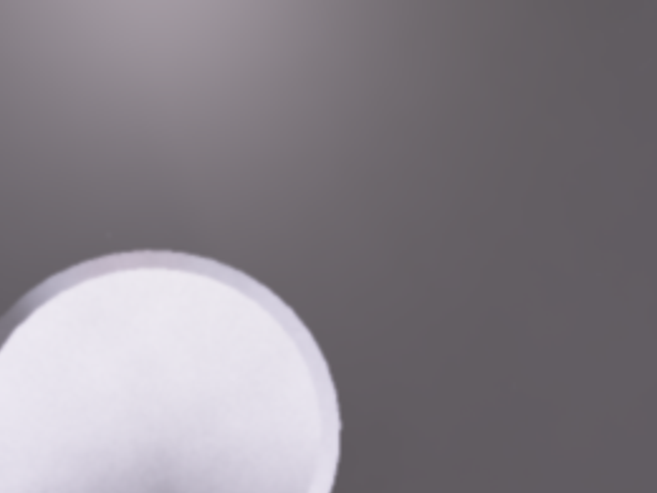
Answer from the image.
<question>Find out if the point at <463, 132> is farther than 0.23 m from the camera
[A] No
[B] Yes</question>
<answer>B</answer>
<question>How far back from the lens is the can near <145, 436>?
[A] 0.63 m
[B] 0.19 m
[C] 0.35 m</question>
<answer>B</answer>
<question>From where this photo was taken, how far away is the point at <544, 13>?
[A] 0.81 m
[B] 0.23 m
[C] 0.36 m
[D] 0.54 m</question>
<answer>C</answer>
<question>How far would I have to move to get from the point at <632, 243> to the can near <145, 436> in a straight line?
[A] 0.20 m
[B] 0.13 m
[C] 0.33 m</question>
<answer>A</answer>
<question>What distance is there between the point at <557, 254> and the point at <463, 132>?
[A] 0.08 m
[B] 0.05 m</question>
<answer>B</answer>
